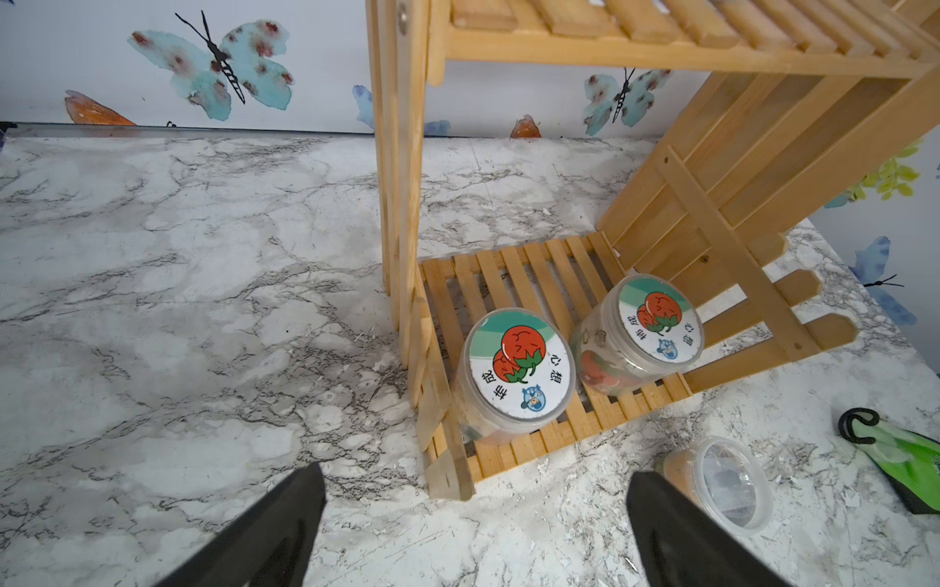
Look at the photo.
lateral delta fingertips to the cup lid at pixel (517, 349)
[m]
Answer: Should be 0.031 meters right.
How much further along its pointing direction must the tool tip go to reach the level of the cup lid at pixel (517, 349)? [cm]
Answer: The cup lid at pixel (517, 349): 13.3 centimeters.
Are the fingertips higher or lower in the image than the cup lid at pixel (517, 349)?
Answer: The fingertips are lower in the image.
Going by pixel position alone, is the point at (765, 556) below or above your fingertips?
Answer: In the picture, the point at (765, 556) is below the fingertips.
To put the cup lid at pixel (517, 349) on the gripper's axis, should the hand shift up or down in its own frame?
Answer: Shift down.
